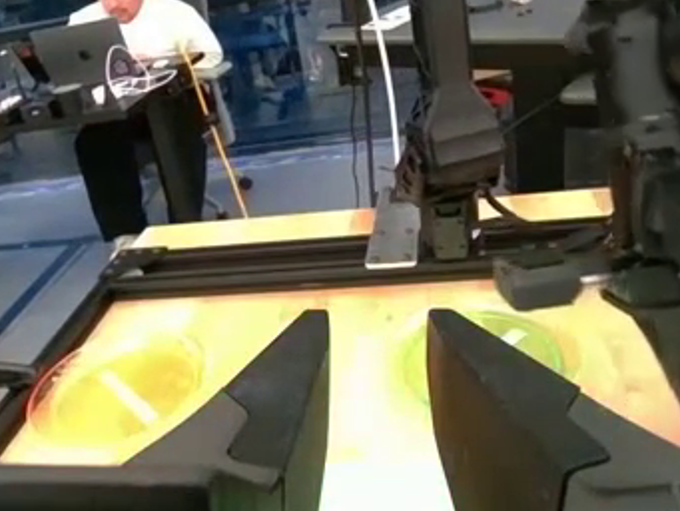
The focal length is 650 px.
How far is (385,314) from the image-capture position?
59.2 cm

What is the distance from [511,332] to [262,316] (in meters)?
0.229

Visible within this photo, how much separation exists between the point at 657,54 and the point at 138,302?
539 mm

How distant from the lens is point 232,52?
134.21 inches

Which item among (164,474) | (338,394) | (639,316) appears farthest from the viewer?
(338,394)

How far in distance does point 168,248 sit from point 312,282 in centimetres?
19.8

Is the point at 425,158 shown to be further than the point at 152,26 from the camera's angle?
No

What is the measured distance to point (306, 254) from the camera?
2.247 ft

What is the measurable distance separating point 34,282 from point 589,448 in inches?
108.28

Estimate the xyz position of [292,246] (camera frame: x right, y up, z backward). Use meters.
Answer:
(-0.053, 0.010, -0.702)

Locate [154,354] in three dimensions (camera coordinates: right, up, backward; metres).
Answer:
(-0.171, -0.090, -0.591)

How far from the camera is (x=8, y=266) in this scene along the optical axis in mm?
2684

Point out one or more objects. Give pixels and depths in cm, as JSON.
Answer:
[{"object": "laptop", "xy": [76, 52], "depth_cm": 203.4}]

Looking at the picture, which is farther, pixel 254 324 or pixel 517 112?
pixel 517 112

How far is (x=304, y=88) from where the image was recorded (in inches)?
136.14

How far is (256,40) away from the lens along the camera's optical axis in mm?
3390

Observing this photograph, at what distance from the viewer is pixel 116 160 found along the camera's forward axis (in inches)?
92.18

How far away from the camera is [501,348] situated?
0.090 meters
